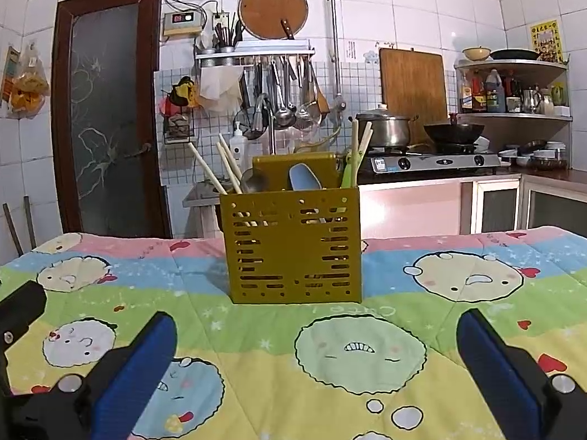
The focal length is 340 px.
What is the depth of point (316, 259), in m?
0.374
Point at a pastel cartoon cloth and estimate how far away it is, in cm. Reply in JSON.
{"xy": [333, 434], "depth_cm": 18.8}
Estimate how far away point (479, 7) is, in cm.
190.4
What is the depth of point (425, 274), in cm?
41.4
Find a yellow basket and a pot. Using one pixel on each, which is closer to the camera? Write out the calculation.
Yellow basket: pixel (290, 244), depth: about 37.2 cm
Pot: pixel (389, 128), depth: about 145.6 cm
Compare the depths: 37.2 < 145.6
Closer to the camera: yellow basket
